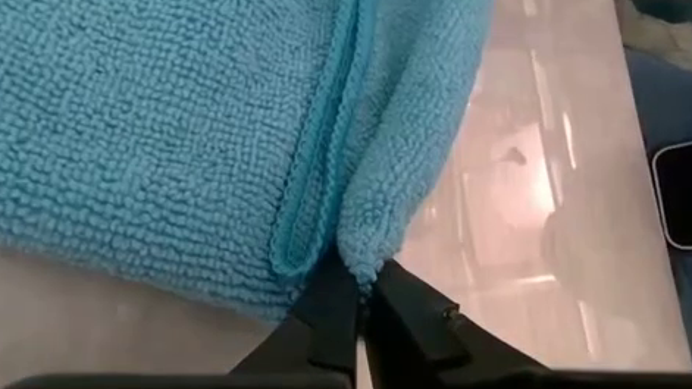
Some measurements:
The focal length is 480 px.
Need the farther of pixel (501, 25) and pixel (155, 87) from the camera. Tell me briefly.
The more distant is pixel (501, 25).
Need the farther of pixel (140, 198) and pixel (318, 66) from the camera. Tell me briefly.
The more distant is pixel (318, 66).
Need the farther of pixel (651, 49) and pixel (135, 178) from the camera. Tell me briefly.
The more distant is pixel (651, 49).
